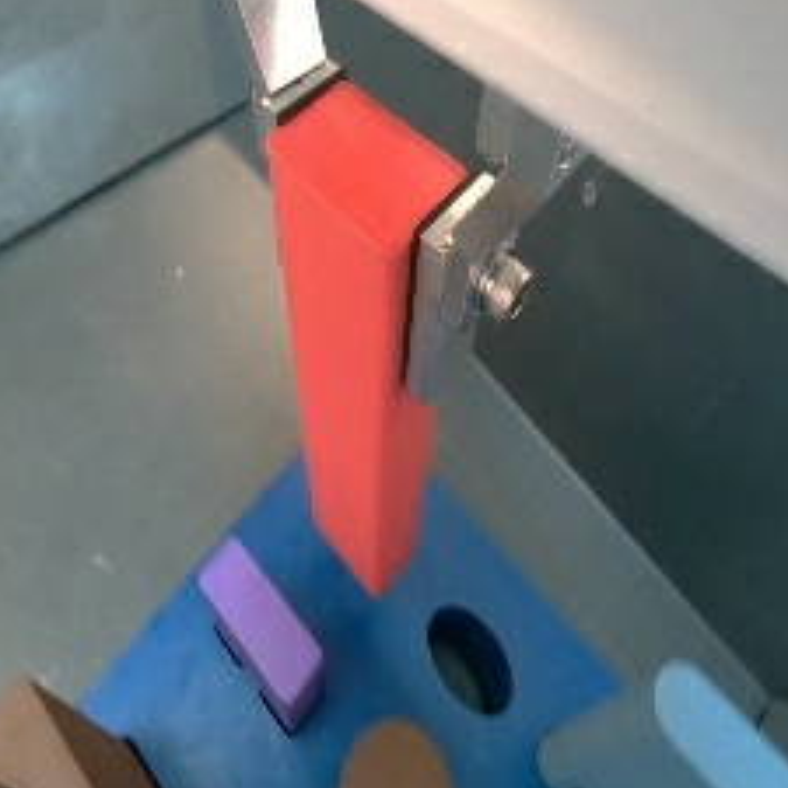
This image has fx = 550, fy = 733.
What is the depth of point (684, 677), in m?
0.164
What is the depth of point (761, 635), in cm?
30.4
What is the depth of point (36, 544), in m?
0.325
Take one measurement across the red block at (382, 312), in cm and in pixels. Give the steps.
True size ≈ 15.3 cm
Edges: (358, 94), (409, 550)
Apparent size = sqrt((409 - 358)^2 + (550 - 94)^2) = 459 px
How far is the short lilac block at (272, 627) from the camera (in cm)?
20.8
